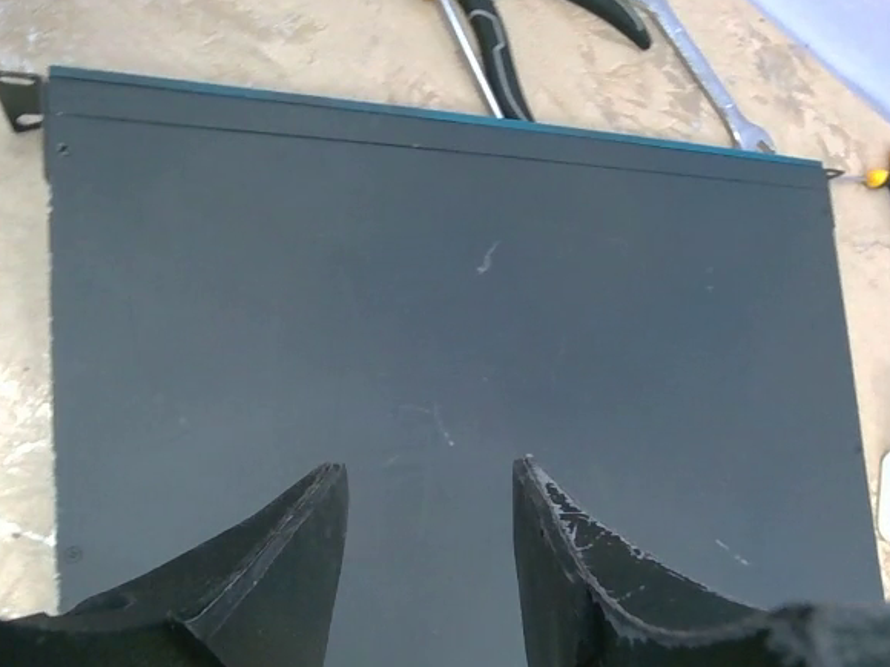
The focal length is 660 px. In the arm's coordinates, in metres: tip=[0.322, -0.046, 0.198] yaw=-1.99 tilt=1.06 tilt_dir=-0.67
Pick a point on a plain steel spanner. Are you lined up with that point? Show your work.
Plain steel spanner: at (741, 132)
Spot straight below the gripper: (308, 472)
Error right in the image ≈ 0.295 m
Error up in the image ≈ 0.238 m
Image right, in the arm's axes = (cos(yaw), sin(yaw)) = (cos(-1.99), sin(-1.99)) = (-0.407, -0.913)
Image up, in the arm's axes = (-sin(yaw), cos(yaw)) = (0.913, -0.407)
Move = error right * image right + error up * image up = 0.295 * (-0.407, -0.913) + 0.238 * (0.913, -0.407) = (0.097, -0.366) m
Goal = tip + move = (0.322, -0.046) + (0.097, -0.366) = (0.419, -0.412) m
Length of the move = sqrt(0.097^2 + (-0.366)^2) = 0.379 m
Lined up (within 0.02 m)? 0.379 >= 0.02, so no
